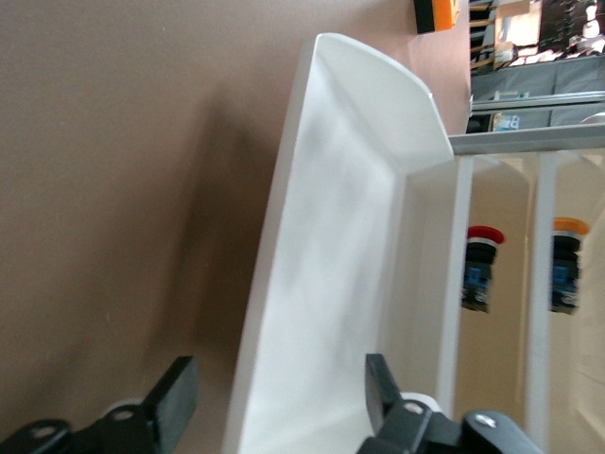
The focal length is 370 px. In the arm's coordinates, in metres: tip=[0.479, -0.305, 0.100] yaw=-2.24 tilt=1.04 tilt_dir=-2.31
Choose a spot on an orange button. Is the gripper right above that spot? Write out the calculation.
Orange button: at (568, 265)
Spot straight below the gripper: (130, 322)
Offset right in the image ≈ 0.236 m
Offset up in the image ≈ 0.009 m
Image right, in the arm's axes = (cos(yaw), sin(yaw)) = (cos(-2.24), sin(-2.24)) = (-0.620, -0.784)
Image up, in the arm's axes = (-sin(yaw), cos(yaw)) = (0.784, -0.620)
Move = offset right × image right + offset up × image up = 0.236 × (-0.620, -0.784) + 0.009 × (0.784, -0.620) = (-0.139, -0.191) m
Target = tip + move = (0.479, -0.305) + (-0.139, -0.191) = (0.340, -0.496) m
Distance to move = √((-0.139)² + (-0.191)²) = 0.236 m
Lined up (within 0.02 m)? 0.236 ≥ 0.02, so no
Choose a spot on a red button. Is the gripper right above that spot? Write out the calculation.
Red button: at (482, 270)
Spot straight below the gripper: (130, 322)
Offset right in the image ≈ 0.235 m
Offset up in the image ≈ -0.002 m
Image right, in the arm's axes = (cos(yaw), sin(yaw)) = (cos(-2.24), sin(-2.24)) = (-0.620, -0.784)
Image up, in the arm's axes = (-sin(yaw), cos(yaw)) = (0.784, -0.620)
Move = offset right × image right + offset up × image up = 0.235 × (-0.620, -0.784) + (-0.002) × (0.784, -0.620) = (-0.147, -0.183) m
Target = tip + move = (0.479, -0.305) + (-0.147, -0.183) = (0.332, -0.488) m
Distance to move = √((-0.147)² + (-0.183)²) = 0.235 m
Lined up (within 0.02 m)? 0.235 ≥ 0.02, so no
